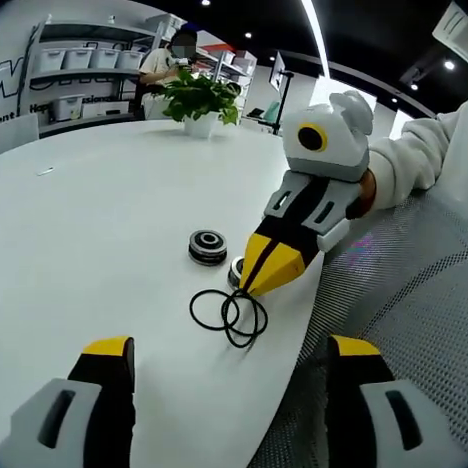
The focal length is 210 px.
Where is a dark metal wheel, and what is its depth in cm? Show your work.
Location: (208, 246)
Endpoints: (188, 248), (226, 248)
Apparent size = 226 - 188 = 38 px
Physical size ≈ 4.0 cm
Depth = focal length * physical size / apparent size = 210 * 4.0 / 38 = 22.1 cm
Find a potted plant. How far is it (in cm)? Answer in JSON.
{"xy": [200, 99], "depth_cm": 69.9}
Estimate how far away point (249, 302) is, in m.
0.198
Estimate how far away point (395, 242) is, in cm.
21.7
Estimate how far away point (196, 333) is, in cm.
15.9
